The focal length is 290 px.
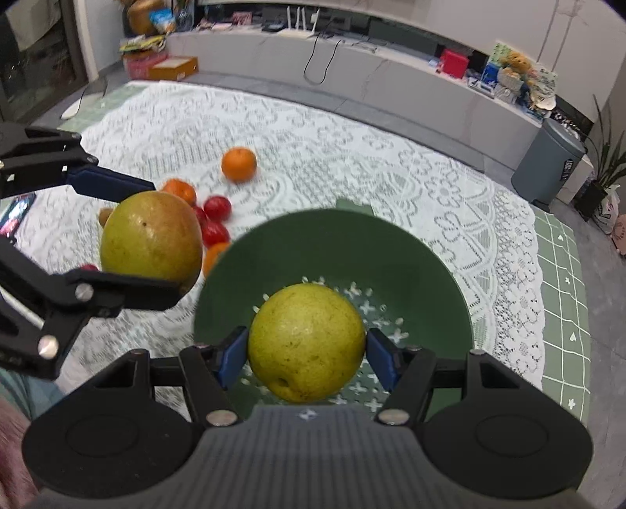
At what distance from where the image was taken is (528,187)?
3.487 ft

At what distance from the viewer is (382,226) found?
0.23 metres

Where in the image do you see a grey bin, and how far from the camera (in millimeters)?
(550, 165), 904 millimeters

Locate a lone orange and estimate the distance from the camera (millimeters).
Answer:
(239, 165), 342 millimeters

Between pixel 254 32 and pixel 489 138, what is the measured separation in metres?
1.42

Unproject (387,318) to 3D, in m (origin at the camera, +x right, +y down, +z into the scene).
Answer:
(0.075, 0.052, 0.268)

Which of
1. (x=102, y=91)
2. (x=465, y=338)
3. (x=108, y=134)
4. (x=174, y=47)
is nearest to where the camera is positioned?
(x=465, y=338)

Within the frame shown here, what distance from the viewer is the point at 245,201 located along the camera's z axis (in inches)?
13.63

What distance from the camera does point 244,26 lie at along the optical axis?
54.78 inches

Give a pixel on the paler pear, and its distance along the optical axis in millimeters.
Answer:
(307, 349), 117 millimeters

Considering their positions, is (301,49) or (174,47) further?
(174,47)

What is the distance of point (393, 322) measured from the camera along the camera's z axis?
0.27 m

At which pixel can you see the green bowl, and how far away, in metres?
(430, 266), 0.220 metres

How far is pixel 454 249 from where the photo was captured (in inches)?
13.07

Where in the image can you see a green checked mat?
(563,274)

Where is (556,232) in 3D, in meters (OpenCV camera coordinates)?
(0.443, -0.057, 0.381)

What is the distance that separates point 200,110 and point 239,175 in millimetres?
257

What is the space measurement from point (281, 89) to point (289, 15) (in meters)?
0.51

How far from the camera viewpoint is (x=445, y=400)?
0.16 m

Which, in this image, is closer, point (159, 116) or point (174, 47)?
point (159, 116)

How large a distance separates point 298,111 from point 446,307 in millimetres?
438

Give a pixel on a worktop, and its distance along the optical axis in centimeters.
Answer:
(352, 129), 46.4 centimeters

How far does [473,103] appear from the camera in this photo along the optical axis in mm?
1092
